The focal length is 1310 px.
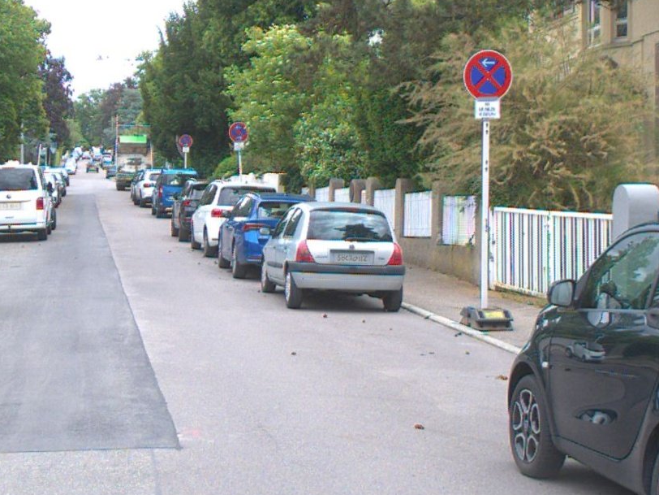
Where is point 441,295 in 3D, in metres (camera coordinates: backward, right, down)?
(-20.84, 1.73, 0.71)

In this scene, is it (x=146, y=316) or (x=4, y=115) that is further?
(x=4, y=115)

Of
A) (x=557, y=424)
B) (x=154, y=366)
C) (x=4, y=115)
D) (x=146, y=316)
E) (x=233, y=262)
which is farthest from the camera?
(x=4, y=115)

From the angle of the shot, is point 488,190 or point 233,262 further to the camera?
point 233,262

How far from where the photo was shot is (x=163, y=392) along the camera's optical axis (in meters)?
10.3

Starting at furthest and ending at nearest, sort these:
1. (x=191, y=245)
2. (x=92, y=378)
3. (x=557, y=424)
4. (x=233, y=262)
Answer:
1. (x=191, y=245)
2. (x=233, y=262)
3. (x=92, y=378)
4. (x=557, y=424)

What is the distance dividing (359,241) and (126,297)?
11.2 ft

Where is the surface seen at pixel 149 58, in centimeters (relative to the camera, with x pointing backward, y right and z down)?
(-7426, -1025, -1026)

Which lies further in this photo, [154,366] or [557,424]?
[154,366]

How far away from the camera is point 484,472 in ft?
26.2

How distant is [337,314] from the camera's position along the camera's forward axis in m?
17.5

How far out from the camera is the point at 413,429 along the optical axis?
9331 millimetres

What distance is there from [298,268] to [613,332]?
1101cm

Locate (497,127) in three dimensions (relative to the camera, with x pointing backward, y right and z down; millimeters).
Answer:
(-22358, 2788, -1912)

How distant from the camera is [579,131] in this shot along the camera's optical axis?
72.0ft

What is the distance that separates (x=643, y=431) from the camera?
670 cm

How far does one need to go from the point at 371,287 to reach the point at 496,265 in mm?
4305

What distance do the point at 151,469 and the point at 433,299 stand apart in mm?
12951

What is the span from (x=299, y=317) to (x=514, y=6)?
974cm

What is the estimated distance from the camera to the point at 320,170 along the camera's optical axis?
36.6m

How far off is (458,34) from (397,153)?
10.5ft

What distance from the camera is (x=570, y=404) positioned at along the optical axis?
758 cm

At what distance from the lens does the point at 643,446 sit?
22.0 ft
